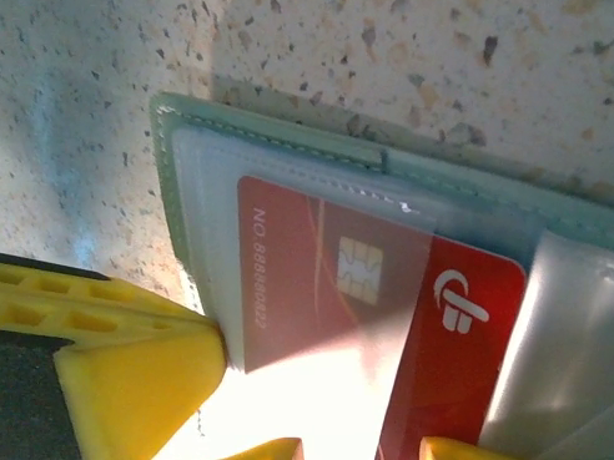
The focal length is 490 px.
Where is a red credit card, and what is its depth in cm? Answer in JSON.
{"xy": [454, 338], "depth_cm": 7.8}
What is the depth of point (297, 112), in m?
0.09
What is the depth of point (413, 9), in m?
0.07
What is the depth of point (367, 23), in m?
0.08
